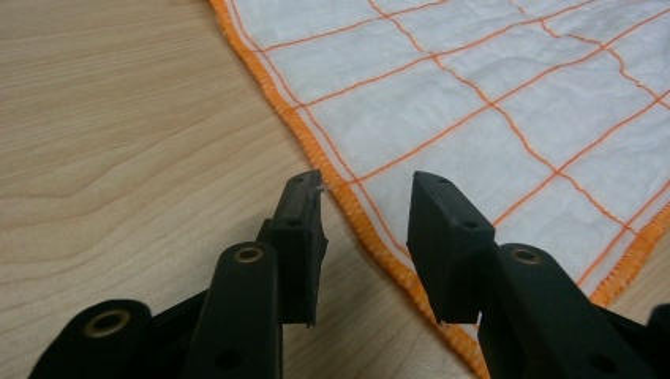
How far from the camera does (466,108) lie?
0.563ft

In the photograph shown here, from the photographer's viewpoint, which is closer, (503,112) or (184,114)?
(184,114)

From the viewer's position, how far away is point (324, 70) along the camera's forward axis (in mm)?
177

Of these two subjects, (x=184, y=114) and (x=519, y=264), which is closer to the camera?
(x=519, y=264)

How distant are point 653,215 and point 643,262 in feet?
0.090

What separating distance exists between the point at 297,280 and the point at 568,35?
0.244 m

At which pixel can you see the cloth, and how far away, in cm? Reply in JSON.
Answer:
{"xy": [492, 81], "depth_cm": 18.4}

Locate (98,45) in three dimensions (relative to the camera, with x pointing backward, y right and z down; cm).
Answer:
(-17.0, -11.8, -7.3)

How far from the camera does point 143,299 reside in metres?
0.109

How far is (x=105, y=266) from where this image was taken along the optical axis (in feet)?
0.373

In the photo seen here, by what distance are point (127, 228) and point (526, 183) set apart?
0.162 meters

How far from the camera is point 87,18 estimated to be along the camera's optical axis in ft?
0.593

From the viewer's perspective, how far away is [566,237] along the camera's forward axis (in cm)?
13.8

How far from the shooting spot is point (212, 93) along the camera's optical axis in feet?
0.526

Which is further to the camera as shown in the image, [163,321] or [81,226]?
[81,226]

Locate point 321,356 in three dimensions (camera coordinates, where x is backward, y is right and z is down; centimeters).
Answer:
(-10.6, -0.4, 5.1)

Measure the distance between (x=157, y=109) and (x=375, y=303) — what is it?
124 mm

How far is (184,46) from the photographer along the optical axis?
17.6 cm
